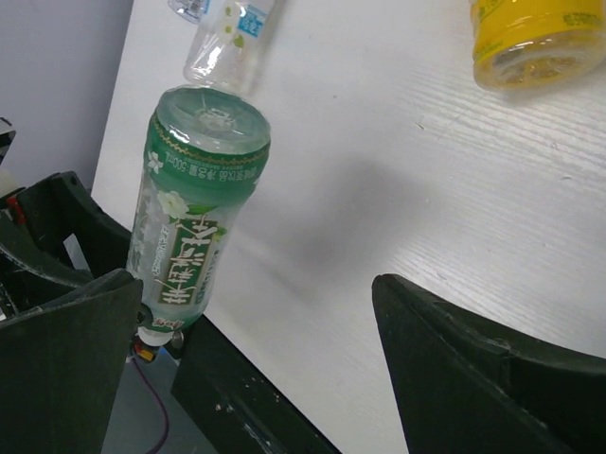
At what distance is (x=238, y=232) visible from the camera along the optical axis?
1.557 feet

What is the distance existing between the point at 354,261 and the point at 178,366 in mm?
319

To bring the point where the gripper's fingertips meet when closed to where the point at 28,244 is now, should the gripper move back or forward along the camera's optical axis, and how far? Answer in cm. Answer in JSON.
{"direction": "forward", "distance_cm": 9.4}

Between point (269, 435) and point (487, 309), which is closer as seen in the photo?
point (487, 309)

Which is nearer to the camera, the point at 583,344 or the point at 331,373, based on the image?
the point at 583,344

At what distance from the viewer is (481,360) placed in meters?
0.081

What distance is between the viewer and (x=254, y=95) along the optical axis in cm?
45.3

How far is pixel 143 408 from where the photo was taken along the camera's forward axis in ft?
1.797

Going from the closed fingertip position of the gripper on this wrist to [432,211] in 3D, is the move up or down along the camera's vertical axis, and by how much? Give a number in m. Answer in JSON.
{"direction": "up", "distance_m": 0.030}

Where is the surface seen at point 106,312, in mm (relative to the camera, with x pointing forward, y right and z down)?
(113, -57, 25)

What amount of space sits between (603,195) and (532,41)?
0.369 ft

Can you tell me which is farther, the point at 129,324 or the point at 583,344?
the point at 583,344

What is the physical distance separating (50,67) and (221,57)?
36.0 cm

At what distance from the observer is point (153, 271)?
0.810 feet

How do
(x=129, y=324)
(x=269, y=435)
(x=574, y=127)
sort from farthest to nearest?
(x=269, y=435) → (x=574, y=127) → (x=129, y=324)

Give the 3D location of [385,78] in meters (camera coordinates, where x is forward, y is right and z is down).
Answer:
(0.361, 0.071, -0.129)

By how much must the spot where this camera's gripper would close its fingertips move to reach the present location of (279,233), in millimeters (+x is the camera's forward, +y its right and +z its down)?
(288, -8, -11)

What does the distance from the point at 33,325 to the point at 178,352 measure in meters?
0.497

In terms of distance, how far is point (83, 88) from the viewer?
25.15 inches

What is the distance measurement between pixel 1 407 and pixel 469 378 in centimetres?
8.8

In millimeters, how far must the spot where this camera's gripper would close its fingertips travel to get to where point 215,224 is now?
84

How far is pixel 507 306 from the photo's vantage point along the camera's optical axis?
12.25 inches

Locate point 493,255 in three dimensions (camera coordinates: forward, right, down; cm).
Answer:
(31.6, 14.0, 2.1)

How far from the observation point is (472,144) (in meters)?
0.323

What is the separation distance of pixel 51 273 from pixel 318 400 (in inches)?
11.16

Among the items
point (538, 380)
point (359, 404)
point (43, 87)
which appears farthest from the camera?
point (43, 87)

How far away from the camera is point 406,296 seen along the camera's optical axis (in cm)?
12.0
